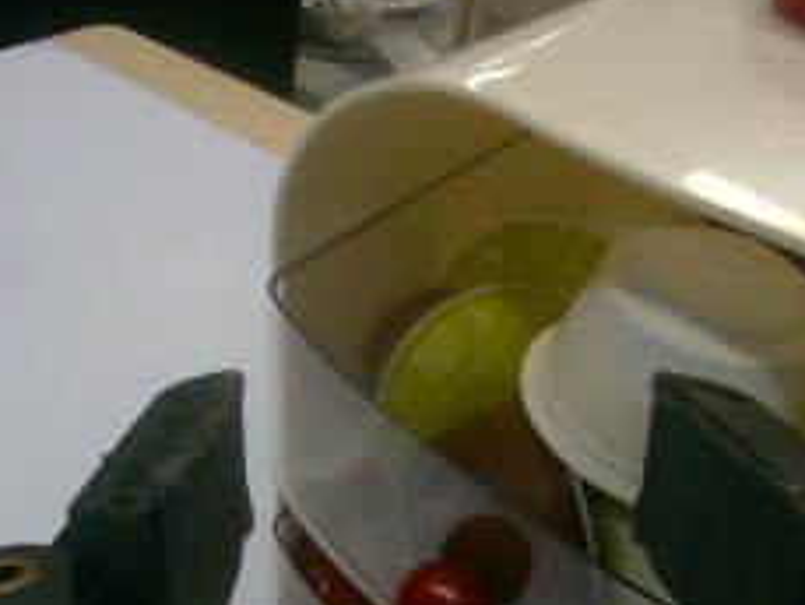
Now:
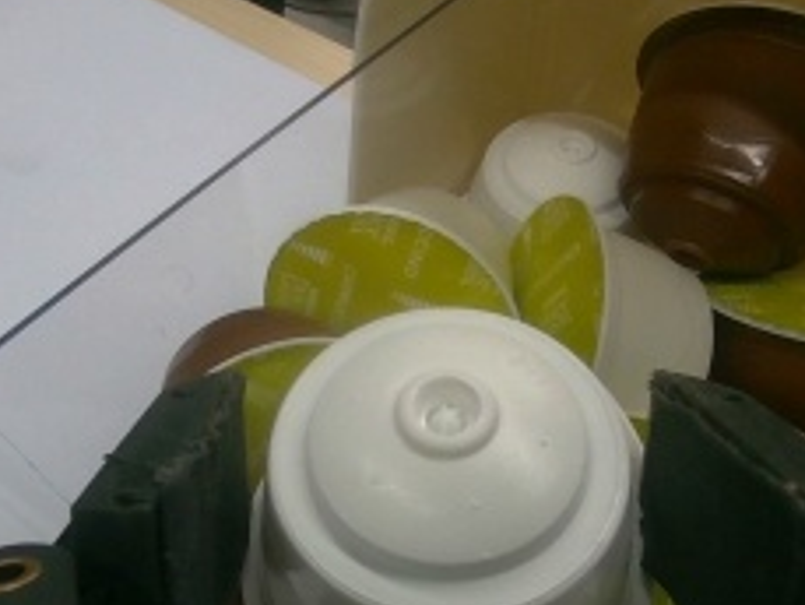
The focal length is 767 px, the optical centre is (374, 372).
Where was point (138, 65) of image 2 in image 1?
[131, 160]
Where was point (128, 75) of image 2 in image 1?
[120, 172]
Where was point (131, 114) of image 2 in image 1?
[122, 214]
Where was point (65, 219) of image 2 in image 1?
[53, 330]
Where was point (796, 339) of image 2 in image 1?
hidden
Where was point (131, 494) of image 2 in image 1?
on the gripper
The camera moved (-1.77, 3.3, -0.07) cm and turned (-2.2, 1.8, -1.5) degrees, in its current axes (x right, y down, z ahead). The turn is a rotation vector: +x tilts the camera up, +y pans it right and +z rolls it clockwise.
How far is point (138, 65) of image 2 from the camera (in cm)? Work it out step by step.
In image 1: (131, 160)
Lens distortion: small
Corrected for the turn = (131, 160) rotated by (2.2, -1.8, 1.5) degrees = (107, 119)
Shift in y = 119 - 65 = 54 px
Pixels from centre = 119 - 372 = -253 px
Depth = (focal length · move down - pixels from centre · move ahead) / shift = (767 · 3.3 - (-253) · (-0.07)) / 54 = (2531.1 - 17.71) / 54 = 2513.39 / 54 = 46.5 cm
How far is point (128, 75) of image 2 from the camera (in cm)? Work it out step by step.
In image 1: (120, 172)
Lens distortion: small
Corrected for the turn = (120, 172) rotated by (2.2, -1.8, 1.5) degrees = (96, 131)
Shift in y = 131 - 75 = 56 px
Pixels from centre = 131 - 372 = -241 px
Depth = (focal length · move down - pixels from centre · move ahead) / shift = (767 · 3.3 - (-241) · (-0.07)) / 56 = (2531.1 - 16.87) / 56 = 2514.23 / 56 = 44.9 cm
